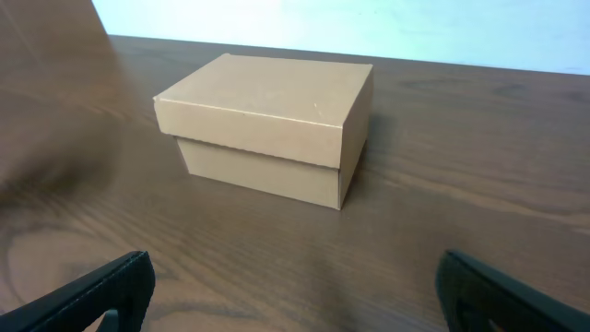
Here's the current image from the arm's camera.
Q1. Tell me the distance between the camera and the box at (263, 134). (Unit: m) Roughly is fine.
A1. 0.27 m

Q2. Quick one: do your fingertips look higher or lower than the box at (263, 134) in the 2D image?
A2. lower

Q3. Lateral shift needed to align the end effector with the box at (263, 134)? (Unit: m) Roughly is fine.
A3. left by 0.03 m

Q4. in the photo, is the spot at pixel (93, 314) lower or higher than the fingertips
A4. lower

